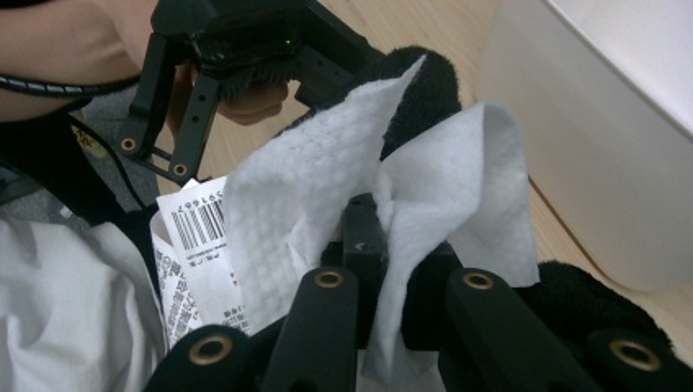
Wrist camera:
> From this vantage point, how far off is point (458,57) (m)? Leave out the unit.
0.403
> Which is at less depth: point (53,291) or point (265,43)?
point (265,43)
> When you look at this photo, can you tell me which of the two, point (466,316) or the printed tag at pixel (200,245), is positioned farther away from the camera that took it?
printed tag at pixel (200,245)
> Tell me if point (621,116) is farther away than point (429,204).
yep
